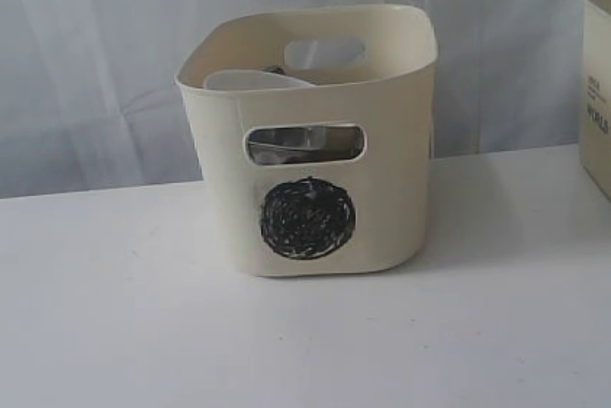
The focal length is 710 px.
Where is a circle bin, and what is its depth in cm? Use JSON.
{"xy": [314, 156], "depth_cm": 47.3}
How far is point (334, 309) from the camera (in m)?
0.49
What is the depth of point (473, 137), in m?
0.77
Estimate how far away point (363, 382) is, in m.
0.42
